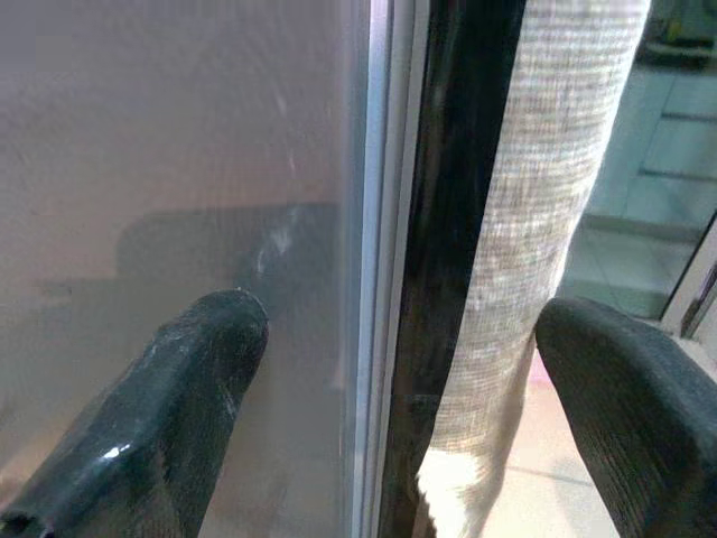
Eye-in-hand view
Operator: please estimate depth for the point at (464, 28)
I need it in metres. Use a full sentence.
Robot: As far as I can tell, the point at (464, 28) is 0.068 m from the camera.
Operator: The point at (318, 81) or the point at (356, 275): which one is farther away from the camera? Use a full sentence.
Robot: Of the point at (318, 81) and the point at (356, 275), the more distant from the viewpoint is the point at (356, 275).
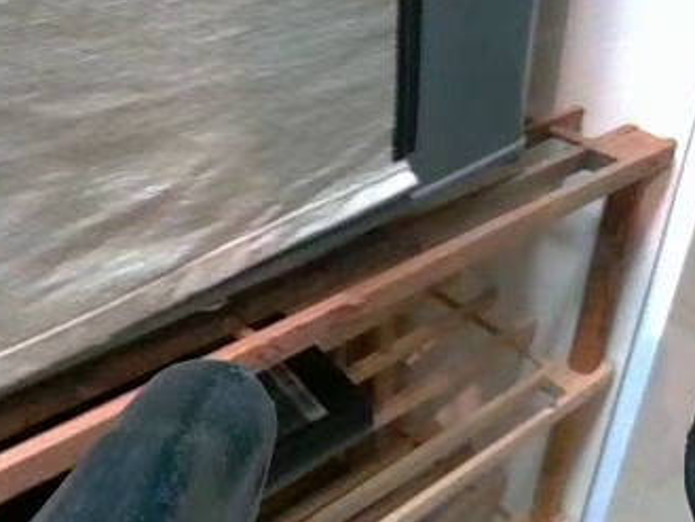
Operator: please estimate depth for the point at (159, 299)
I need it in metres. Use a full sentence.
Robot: As far as I can tell, the point at (159, 299) is 0.327 m from the camera.
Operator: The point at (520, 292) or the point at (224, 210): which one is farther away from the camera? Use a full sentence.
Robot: Of the point at (520, 292) and the point at (224, 210), the more distant from the viewpoint is the point at (520, 292).
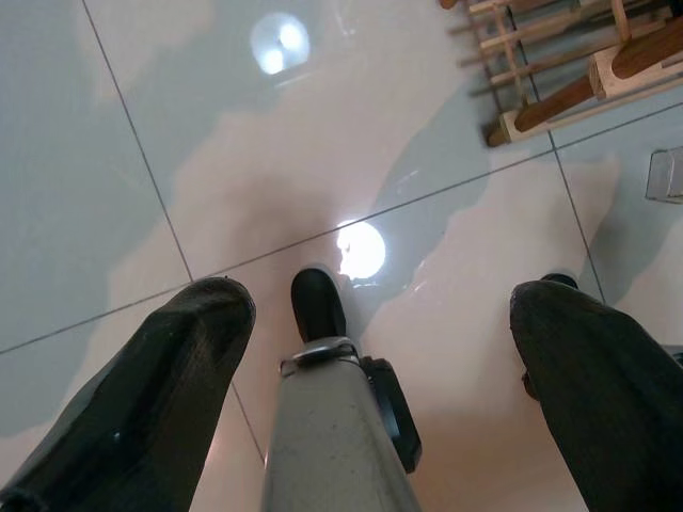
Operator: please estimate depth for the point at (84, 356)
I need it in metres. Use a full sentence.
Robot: As far as I can tell, the point at (84, 356) is 0.677 m from the camera.
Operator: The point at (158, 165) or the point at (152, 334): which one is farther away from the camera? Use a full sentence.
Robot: Of the point at (158, 165) and the point at (152, 334), the more distant from the viewpoint is the point at (158, 165).
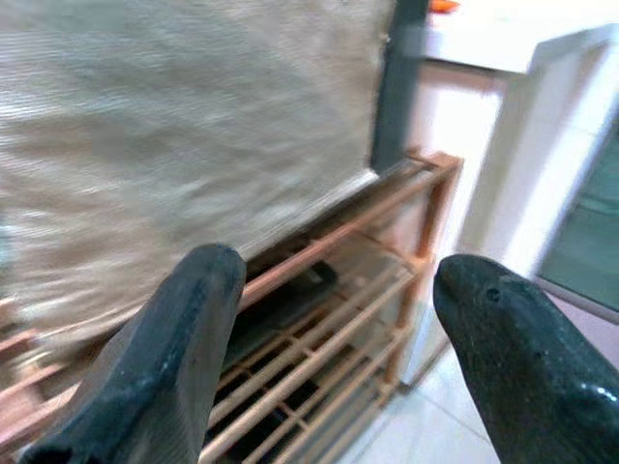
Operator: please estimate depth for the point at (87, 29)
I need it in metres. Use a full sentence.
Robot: As far as I can tell, the point at (87, 29) is 0.183 m from the camera.
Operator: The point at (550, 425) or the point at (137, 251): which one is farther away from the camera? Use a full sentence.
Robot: Of the point at (550, 425) and the point at (137, 251), the more distant from the viewpoint is the point at (137, 251).
